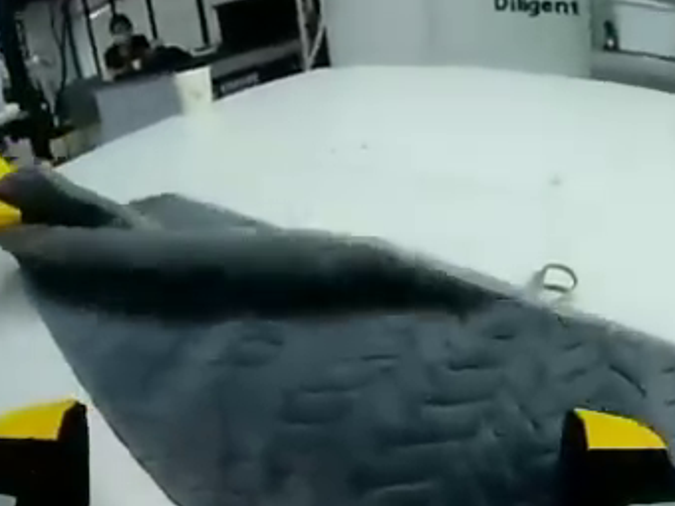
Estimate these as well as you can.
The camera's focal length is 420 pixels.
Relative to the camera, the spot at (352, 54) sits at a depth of 256.3 cm.
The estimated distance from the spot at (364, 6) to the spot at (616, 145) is 242.5 cm.
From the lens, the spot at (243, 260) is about 22.8 cm away.
